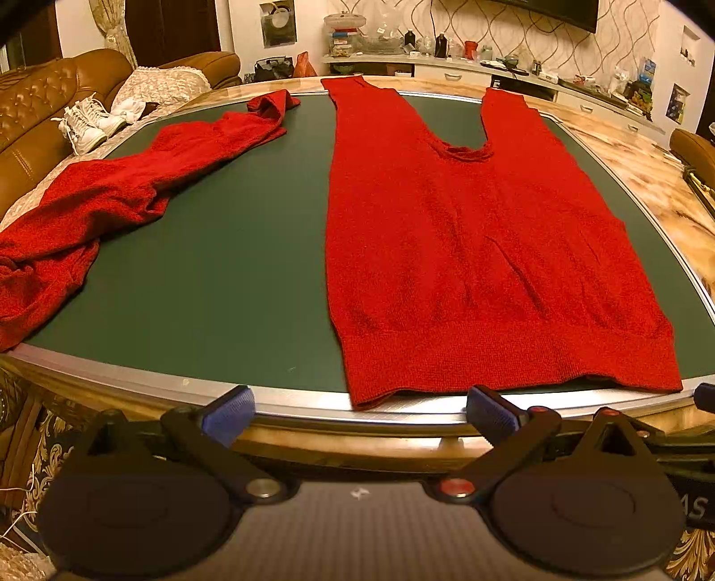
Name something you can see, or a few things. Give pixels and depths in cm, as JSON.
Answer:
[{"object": "worktop", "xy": [215, 268], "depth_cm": 23.0}, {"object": "crumpled red garment", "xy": [112, 197], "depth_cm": 24.2}]

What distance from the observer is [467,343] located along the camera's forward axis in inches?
6.92

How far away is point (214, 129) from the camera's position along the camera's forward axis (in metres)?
0.40

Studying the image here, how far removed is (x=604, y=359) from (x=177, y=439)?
219mm

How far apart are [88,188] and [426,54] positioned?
7.296ft

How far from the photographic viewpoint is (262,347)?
0.19 metres

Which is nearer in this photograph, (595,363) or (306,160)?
(595,363)

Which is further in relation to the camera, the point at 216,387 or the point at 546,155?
the point at 546,155

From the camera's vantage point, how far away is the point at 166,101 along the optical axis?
1040mm

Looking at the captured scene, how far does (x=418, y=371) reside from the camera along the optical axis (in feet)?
0.54

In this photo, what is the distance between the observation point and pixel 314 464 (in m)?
0.17

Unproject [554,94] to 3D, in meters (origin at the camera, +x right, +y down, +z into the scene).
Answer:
(1.293, -1.407, 1.564)

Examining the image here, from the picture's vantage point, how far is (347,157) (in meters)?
0.33

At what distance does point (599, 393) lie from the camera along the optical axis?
0.511 feet

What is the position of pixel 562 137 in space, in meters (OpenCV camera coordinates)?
(0.353, -0.295, 0.436)

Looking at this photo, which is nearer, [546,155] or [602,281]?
[602,281]

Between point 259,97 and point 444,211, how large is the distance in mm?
442

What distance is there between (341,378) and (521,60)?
8.507ft
